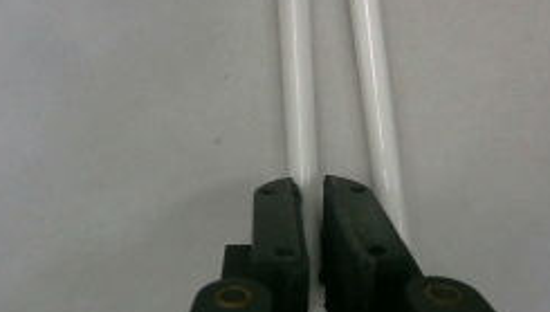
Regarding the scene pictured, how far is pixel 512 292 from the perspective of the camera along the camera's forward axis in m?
0.11

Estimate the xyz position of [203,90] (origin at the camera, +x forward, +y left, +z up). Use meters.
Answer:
(0.116, 0.017, 0.015)

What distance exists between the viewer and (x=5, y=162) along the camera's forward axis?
112 millimetres

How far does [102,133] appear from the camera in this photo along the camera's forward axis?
0.11m

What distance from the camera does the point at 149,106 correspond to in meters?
0.12

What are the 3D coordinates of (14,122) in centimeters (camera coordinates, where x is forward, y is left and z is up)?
(11.3, 6.1, 0.8)

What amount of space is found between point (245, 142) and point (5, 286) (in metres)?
0.06

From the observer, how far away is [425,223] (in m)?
0.11

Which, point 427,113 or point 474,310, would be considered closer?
point 474,310

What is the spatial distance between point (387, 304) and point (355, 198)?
0.076 ft

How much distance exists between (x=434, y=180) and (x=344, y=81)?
0.03 m

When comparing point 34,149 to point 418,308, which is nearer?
point 418,308

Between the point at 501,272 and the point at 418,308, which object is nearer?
the point at 418,308

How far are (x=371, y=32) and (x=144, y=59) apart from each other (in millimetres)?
55

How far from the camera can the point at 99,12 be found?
118 mm

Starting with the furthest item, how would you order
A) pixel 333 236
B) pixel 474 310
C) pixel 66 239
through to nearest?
pixel 66 239 → pixel 333 236 → pixel 474 310

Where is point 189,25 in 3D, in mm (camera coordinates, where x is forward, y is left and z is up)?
(118, 20, 31)

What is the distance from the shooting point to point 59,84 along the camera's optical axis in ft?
0.38

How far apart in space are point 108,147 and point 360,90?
6.1 centimetres

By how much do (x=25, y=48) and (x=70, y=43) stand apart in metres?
0.01

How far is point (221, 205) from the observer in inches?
4.40

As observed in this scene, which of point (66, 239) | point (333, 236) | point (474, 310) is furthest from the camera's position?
point (66, 239)

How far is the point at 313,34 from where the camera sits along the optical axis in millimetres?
119
